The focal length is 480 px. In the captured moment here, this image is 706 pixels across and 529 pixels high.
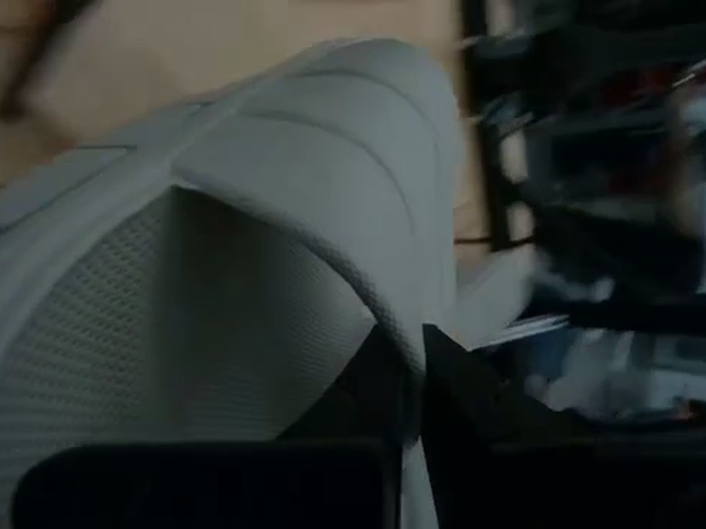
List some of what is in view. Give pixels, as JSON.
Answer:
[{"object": "grey slide", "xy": [258, 250]}]

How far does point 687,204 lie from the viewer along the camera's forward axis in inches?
87.40

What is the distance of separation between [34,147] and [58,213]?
0.24 metres

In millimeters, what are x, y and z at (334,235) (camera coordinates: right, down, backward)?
(-3, -5, -83)

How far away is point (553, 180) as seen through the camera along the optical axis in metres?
3.06

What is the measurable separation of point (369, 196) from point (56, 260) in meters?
0.06

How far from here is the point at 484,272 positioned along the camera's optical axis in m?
0.61

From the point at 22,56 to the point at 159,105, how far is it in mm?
74

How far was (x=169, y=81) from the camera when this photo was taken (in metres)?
0.29

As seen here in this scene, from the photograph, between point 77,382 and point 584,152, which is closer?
point 77,382

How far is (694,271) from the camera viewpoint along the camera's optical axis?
1.92 metres

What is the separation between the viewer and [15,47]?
26.3 centimetres

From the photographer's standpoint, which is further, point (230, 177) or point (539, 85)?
point (539, 85)

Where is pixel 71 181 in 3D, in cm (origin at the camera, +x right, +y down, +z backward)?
(-5.1, -1.5, -8.6)

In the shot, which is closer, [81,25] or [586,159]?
[81,25]

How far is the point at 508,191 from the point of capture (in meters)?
0.75

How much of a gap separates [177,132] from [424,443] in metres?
0.08

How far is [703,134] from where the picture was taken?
7.098ft
